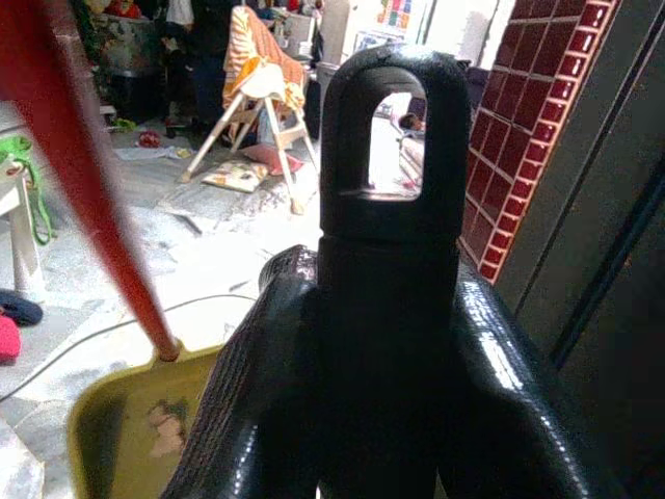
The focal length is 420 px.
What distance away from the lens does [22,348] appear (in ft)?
3.454

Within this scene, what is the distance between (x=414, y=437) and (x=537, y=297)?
16.05 inches

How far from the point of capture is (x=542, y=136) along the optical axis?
37.2 cm

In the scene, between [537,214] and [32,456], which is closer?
[537,214]

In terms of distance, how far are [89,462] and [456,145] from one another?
567mm

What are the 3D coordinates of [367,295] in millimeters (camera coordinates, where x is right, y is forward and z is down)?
(5, 63, 8)

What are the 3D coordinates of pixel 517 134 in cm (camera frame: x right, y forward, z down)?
(17.6, 40.5, -10.5)

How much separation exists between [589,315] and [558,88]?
220mm

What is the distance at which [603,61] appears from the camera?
0.330 m

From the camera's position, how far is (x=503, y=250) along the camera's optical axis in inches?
16.37

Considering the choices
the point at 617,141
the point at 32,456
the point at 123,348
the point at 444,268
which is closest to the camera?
the point at 444,268

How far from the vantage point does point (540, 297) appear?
42.6cm

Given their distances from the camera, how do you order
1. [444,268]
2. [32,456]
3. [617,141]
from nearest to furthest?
[444,268] → [617,141] → [32,456]

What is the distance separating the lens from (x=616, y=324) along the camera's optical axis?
16.21 inches

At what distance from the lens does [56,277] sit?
131.1 cm

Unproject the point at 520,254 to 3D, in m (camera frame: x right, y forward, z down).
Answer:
(0.182, 0.413, 0.009)

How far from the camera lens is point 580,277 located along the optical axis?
1.328 ft

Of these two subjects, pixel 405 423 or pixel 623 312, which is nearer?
pixel 405 423

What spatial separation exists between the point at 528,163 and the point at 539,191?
0.027m

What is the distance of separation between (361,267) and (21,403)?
3.783 feet

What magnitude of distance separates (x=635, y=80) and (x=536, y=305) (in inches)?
8.48

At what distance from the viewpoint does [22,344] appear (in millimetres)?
1063

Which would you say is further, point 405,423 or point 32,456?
point 32,456
